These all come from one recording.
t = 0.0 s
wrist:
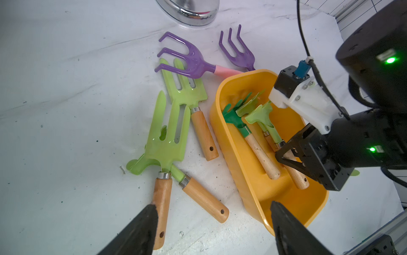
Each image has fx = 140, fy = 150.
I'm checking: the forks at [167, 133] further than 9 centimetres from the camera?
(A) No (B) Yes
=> (B) Yes
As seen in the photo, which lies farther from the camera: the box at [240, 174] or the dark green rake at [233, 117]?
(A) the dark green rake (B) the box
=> (A) the dark green rake
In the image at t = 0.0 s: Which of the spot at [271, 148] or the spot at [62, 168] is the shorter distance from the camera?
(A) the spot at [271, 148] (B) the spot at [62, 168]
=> (B) the spot at [62, 168]
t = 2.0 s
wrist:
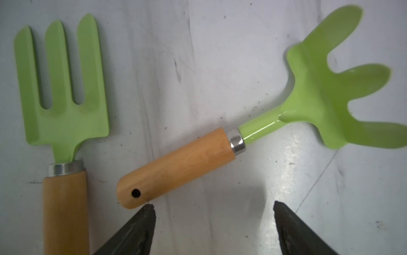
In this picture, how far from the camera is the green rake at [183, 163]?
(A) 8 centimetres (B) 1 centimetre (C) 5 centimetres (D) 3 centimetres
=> (A) 8 centimetres
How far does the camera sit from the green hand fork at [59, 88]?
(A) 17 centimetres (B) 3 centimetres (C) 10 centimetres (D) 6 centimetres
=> (C) 10 centimetres
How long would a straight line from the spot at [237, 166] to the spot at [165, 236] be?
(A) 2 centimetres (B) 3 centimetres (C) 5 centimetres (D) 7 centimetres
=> (D) 7 centimetres
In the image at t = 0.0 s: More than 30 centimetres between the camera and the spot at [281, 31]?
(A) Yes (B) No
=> (A) Yes
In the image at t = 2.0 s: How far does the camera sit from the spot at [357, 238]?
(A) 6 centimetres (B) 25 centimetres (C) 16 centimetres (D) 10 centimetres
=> (D) 10 centimetres
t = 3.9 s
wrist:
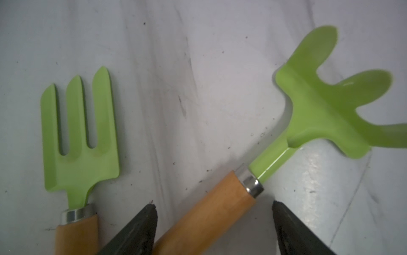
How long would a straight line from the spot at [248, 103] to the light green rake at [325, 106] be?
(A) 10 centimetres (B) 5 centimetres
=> (B) 5 centimetres
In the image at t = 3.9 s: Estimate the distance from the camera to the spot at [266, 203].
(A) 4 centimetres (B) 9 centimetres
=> (B) 9 centimetres
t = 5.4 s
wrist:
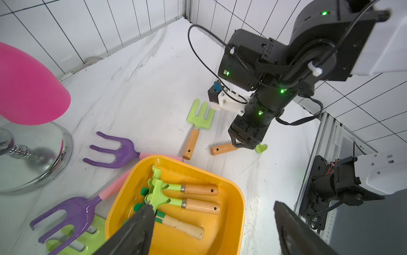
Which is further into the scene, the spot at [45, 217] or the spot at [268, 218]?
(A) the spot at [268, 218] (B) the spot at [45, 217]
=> (A) the spot at [268, 218]
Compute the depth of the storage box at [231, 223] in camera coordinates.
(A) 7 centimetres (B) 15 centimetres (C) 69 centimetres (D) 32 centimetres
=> (D) 32 centimetres
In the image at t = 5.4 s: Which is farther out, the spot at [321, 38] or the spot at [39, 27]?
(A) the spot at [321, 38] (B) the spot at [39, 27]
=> (B) the spot at [39, 27]
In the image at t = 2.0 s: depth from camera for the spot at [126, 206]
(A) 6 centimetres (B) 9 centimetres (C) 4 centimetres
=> (B) 9 centimetres
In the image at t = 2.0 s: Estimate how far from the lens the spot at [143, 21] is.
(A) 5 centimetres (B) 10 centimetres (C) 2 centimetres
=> (B) 10 centimetres
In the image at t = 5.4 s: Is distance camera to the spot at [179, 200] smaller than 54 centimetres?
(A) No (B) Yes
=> (B) Yes
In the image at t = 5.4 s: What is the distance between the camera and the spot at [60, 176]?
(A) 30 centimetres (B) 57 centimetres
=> (A) 30 centimetres
